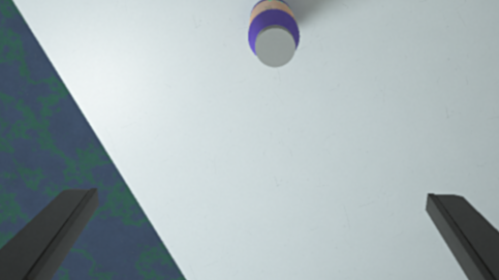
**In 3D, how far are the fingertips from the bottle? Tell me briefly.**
Something like 22.8 cm.

